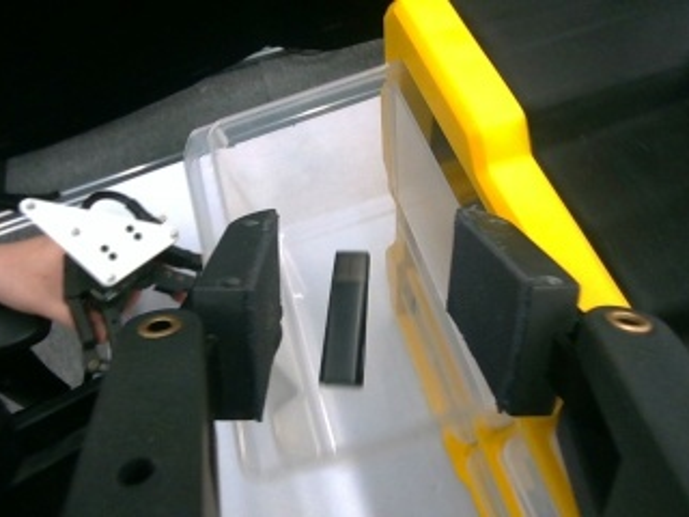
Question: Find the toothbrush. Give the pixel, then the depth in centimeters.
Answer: There isn't a toothbrush in this view.

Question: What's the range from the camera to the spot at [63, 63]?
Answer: 113.7 cm

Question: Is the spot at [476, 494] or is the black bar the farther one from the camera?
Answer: the spot at [476, 494]

